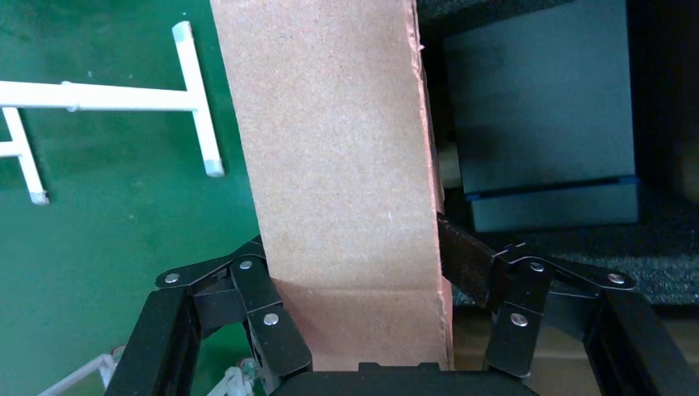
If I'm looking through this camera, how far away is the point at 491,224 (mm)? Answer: About 383 millimeters.
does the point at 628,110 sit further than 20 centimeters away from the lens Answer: Yes
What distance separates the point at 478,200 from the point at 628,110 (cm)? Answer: 15.4 centimeters
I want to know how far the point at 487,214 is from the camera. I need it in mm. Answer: It's about 382 millimeters away.
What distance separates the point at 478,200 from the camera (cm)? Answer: Around 38.8 centimeters.
